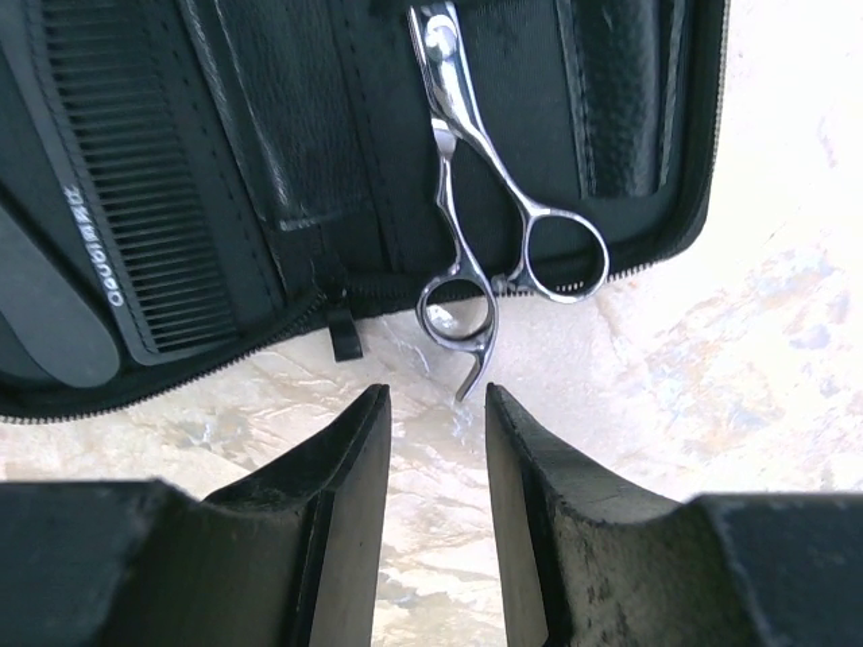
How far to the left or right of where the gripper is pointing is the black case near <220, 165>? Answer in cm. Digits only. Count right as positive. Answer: -5.3
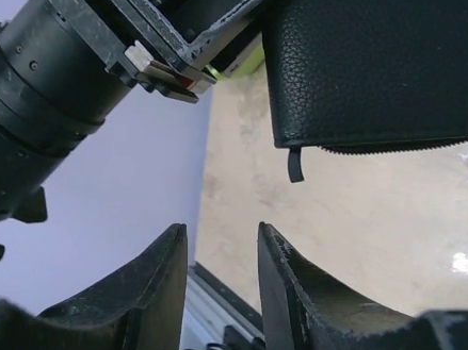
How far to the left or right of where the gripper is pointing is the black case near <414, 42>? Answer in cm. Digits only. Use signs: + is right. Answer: 6.6
